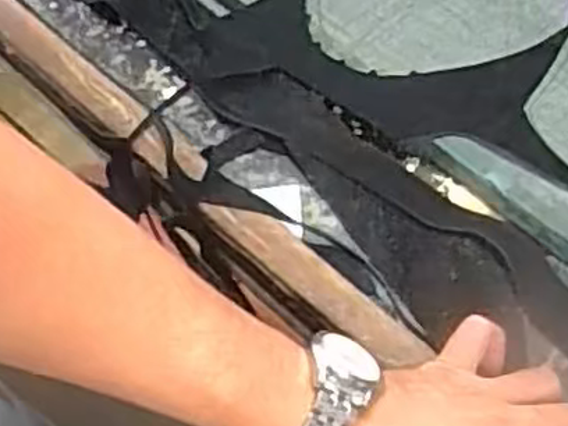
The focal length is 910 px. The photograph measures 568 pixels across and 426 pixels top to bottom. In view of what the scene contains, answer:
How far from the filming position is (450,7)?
67.5 cm

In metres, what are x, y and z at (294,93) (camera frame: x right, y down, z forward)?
(0.009, -0.083, 0.651)

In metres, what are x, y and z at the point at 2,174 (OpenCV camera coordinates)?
(-0.098, -0.013, 0.343)

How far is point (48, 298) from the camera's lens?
0.354 meters

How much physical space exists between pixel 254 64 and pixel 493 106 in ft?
0.563

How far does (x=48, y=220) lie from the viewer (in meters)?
0.352

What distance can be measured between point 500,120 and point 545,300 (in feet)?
0.436

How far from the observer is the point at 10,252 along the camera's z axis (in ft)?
1.132

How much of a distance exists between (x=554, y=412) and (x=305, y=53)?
0.327 metres

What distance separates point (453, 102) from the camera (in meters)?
0.619

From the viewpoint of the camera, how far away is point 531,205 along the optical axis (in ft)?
1.863

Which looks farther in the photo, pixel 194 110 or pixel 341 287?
pixel 194 110

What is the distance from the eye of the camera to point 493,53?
64.1 cm

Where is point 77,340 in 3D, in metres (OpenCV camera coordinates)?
(-0.079, 0.050, 0.366)

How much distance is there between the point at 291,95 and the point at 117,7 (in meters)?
0.168

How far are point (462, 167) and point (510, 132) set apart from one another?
41 mm

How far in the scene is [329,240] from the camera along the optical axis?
58.3cm

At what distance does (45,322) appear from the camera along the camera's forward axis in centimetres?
35.9

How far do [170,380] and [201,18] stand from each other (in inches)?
14.99
